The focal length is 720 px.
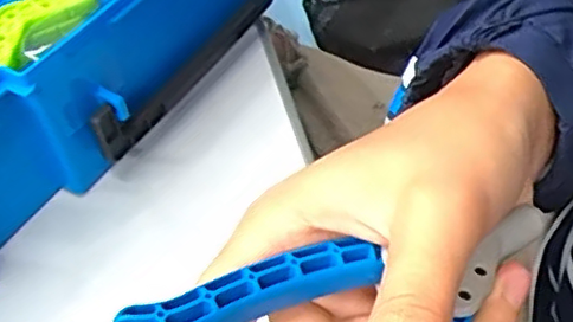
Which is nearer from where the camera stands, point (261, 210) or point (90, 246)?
point (261, 210)

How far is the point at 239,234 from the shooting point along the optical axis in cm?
20.6

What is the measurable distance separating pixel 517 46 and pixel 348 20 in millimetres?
446

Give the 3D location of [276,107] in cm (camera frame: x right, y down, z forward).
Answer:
(-0.4, -2.4, 32.7)

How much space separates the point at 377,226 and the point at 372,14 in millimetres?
491

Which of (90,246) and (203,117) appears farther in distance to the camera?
(203,117)

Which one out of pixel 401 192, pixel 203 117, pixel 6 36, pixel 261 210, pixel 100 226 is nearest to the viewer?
pixel 401 192

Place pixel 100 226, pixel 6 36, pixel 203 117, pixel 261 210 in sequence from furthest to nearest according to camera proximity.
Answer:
pixel 203 117 > pixel 100 226 > pixel 6 36 > pixel 261 210

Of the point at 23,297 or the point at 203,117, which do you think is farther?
the point at 203,117

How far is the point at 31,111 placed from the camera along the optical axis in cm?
26.1

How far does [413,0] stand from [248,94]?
1.139 feet

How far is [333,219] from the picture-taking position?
20.1cm

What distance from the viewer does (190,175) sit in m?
0.304

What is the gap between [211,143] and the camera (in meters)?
0.314

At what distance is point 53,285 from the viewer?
27.7 cm

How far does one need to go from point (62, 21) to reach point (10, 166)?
56mm

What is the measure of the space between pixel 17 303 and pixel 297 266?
13.0 centimetres

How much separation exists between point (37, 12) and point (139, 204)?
0.271 ft

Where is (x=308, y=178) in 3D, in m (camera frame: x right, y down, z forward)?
(0.007, 0.005, 0.215)

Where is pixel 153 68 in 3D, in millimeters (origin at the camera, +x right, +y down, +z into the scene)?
(-58, -40, 317)

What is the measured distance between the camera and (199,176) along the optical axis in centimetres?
30.5

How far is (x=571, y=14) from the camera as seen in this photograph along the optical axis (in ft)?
0.856

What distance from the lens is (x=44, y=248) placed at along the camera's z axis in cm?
28.4
